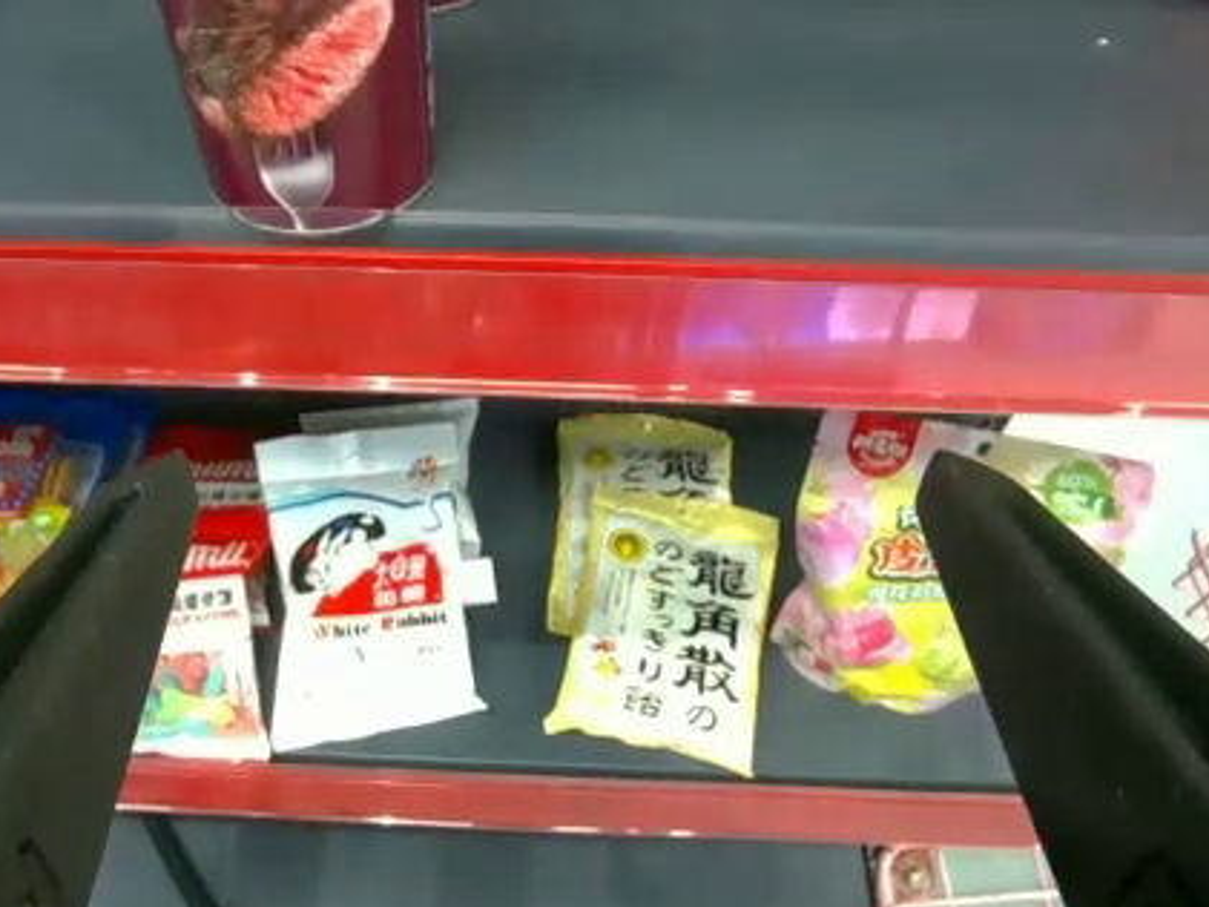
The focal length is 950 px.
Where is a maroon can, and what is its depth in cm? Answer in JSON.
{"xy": [305, 70], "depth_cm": 21.7}
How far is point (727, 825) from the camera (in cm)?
61.6
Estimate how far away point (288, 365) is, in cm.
26.9
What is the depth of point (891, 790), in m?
0.600
